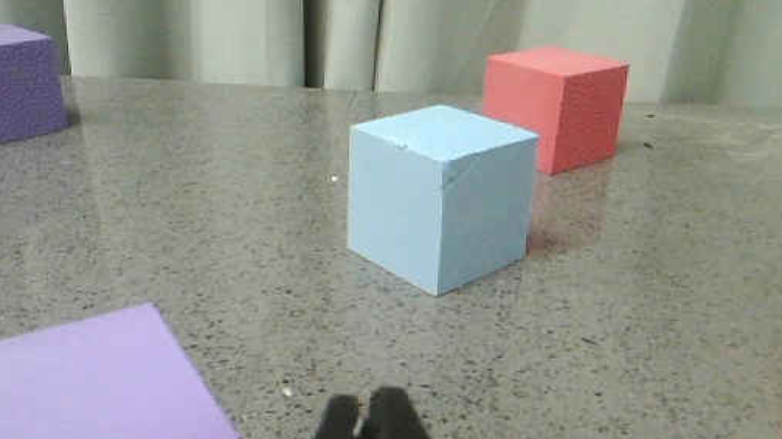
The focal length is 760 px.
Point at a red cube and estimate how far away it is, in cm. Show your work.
Position in the image: (559, 92)
Endpoints: (484, 99), (617, 121)
Size in the image = √((617 − 484)² + (121 − 99)²) = 135 px
Physical size ≈ 8.2 cm
Depth = focal length × physical size / size in the image = 760 × 8.2 / 135 = 46.2 cm
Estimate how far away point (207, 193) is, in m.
0.419
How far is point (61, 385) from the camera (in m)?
0.164
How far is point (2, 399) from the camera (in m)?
0.160
